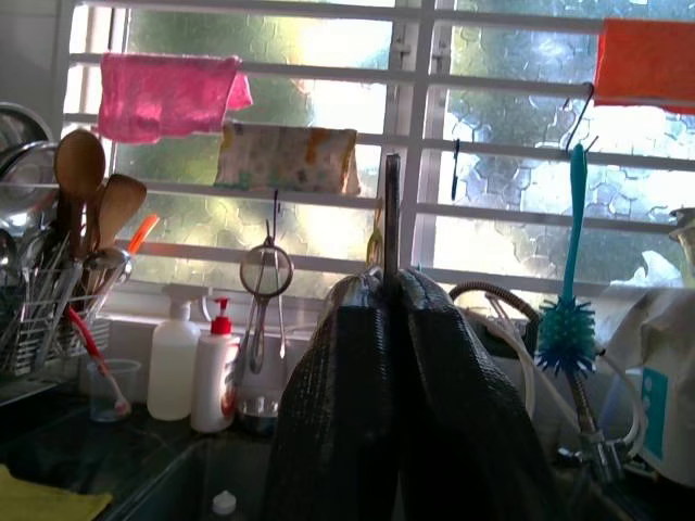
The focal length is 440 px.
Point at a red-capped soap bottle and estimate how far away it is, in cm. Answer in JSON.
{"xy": [218, 347], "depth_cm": 60.1}
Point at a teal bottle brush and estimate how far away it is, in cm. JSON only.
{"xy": [566, 331], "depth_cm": 46.6}
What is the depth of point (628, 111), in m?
0.688
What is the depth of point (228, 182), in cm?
68.3
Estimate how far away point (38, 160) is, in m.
0.563
